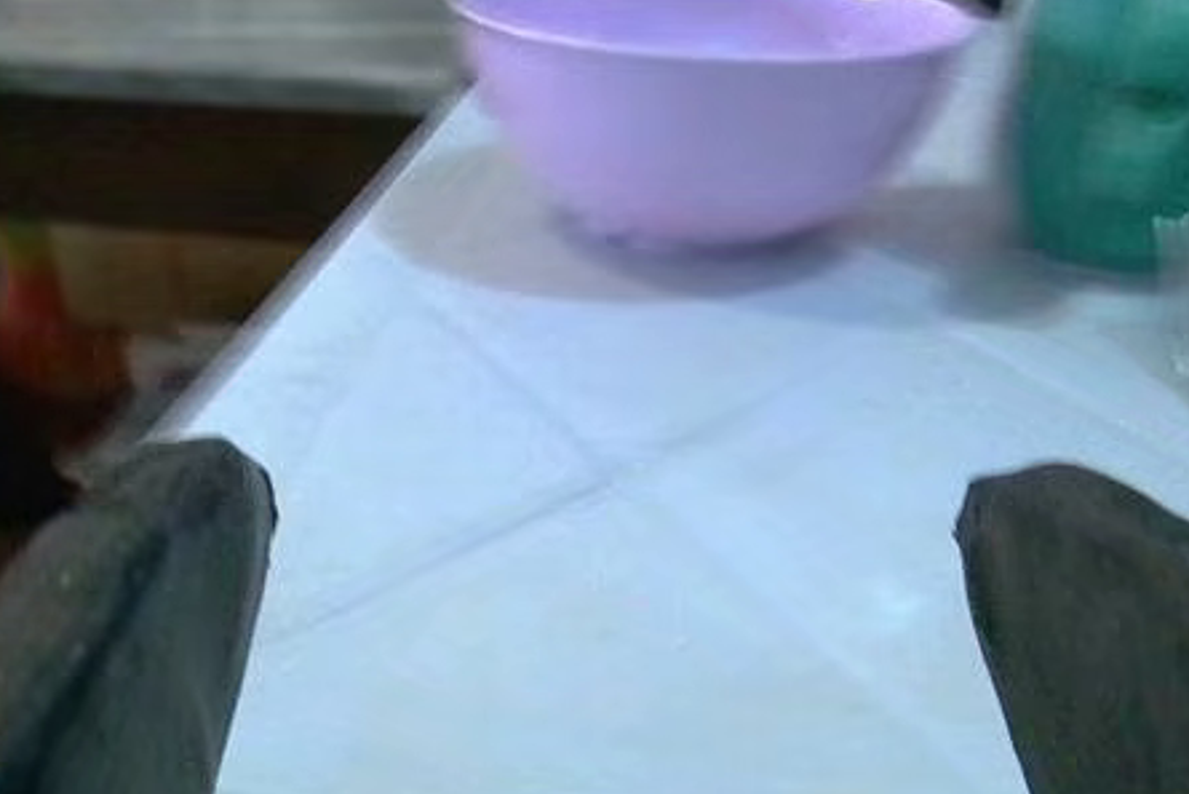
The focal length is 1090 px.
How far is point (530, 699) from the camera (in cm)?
16.7
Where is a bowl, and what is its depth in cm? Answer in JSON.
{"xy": [690, 102], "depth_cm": 24.7}
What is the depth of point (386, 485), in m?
0.21
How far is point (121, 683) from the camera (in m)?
0.07
